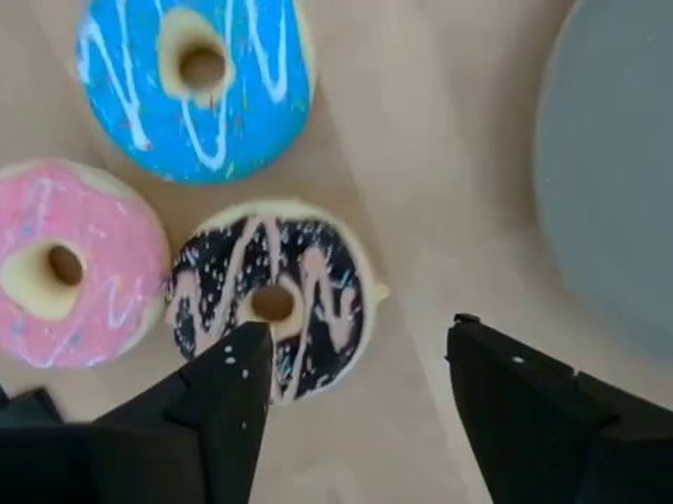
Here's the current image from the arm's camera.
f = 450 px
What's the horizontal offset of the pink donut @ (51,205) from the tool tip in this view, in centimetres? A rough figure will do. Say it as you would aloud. left: eleven centimetres
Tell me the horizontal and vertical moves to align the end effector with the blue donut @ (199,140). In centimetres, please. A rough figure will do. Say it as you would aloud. left: five centimetres, then up: four centimetres
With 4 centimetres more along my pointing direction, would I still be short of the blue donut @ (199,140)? yes
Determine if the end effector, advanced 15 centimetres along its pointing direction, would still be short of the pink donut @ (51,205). no
